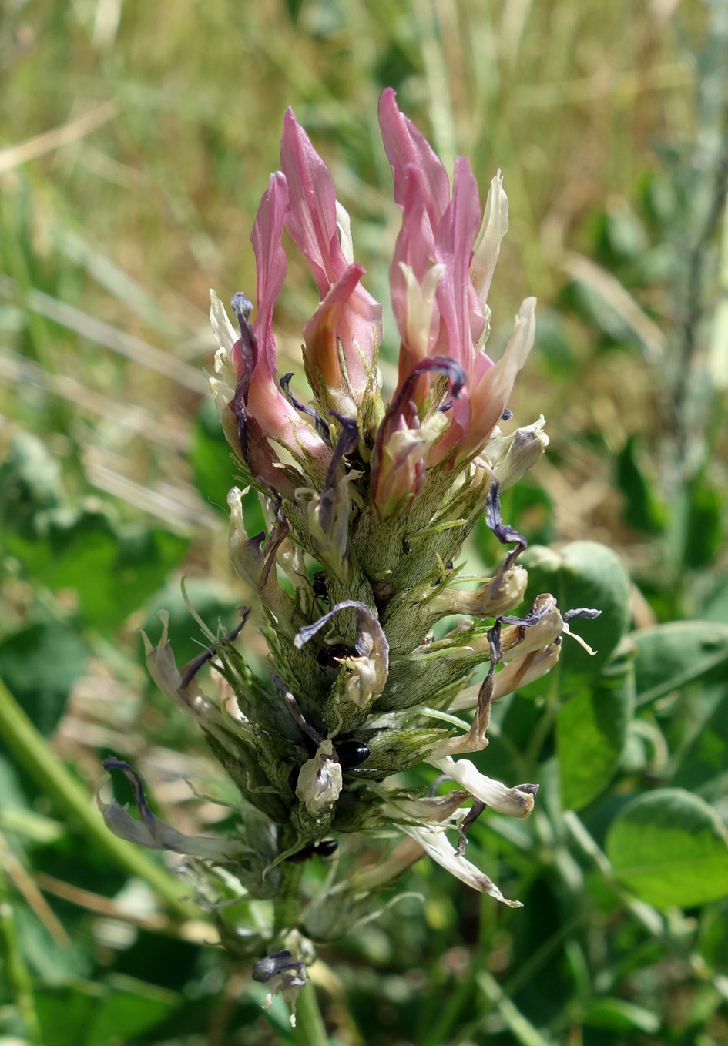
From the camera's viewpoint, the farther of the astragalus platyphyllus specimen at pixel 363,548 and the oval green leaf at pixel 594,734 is the oval green leaf.
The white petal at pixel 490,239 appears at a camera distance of 14.5 cm.
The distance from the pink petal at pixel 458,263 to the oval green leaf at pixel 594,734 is 6.8 cm.
